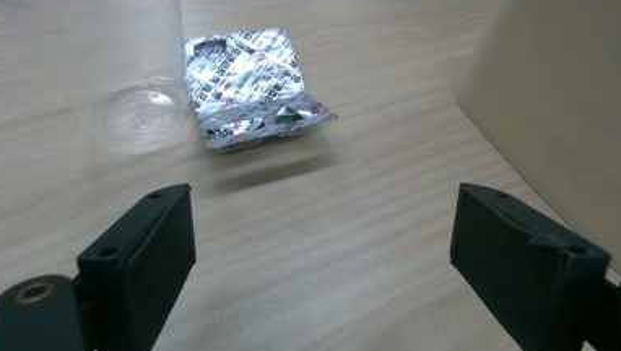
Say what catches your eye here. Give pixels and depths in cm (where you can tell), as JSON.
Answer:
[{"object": "clear plastic cup", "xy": [114, 65]}, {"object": "cream square bin", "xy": [563, 90], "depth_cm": 14.3}, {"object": "crumpled silver blister pack", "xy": [254, 86], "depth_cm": 17.2}]

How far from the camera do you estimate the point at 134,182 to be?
149 millimetres

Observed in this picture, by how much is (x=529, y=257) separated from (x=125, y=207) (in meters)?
0.139

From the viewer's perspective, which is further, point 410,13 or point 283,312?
point 410,13

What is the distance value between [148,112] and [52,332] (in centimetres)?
10.8

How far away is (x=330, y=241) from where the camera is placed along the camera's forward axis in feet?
0.470

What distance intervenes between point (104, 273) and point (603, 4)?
16.6cm

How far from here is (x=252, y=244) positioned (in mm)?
138

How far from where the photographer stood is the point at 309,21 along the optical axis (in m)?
0.234

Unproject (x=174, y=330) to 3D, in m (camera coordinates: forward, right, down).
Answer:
(0.118, -0.047, 0.053)

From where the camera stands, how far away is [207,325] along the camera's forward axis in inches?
4.71

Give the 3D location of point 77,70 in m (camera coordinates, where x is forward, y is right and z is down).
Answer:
(0.116, -0.080, -0.036)

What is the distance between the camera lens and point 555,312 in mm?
66

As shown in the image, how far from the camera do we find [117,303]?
0.061 metres

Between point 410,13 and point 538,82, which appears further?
point 410,13

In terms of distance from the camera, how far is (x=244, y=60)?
177mm

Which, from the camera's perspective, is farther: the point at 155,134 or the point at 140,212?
the point at 155,134

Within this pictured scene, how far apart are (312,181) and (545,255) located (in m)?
0.102
